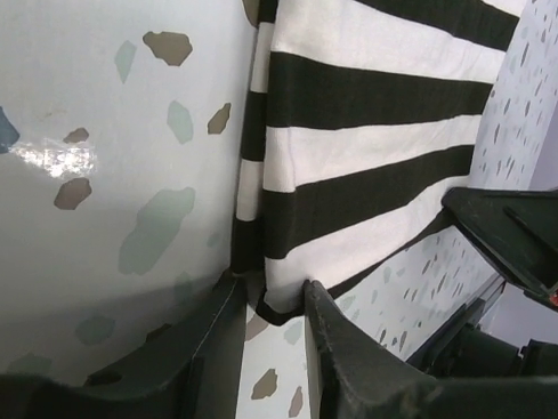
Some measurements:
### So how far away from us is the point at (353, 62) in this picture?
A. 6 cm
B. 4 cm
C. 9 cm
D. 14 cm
D

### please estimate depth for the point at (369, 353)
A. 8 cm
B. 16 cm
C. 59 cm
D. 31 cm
A

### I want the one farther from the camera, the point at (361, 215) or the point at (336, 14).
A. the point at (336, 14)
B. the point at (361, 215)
B

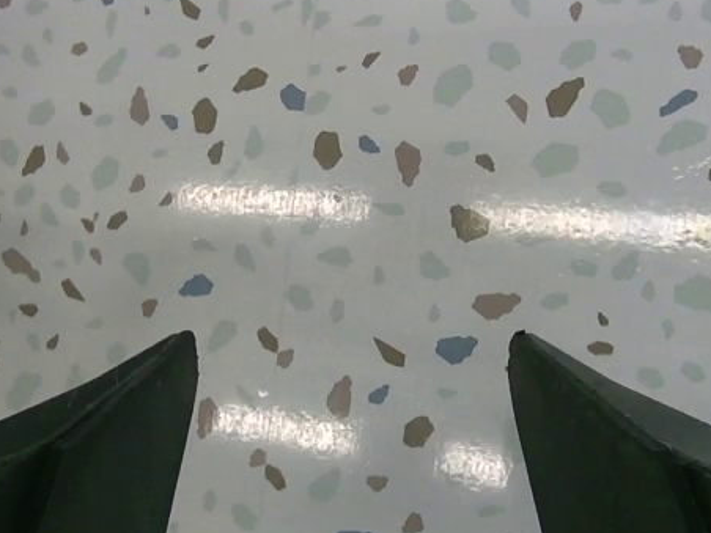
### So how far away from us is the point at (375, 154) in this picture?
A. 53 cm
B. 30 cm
B

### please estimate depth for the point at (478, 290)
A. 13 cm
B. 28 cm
B

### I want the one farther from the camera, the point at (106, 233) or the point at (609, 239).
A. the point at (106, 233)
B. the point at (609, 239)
A

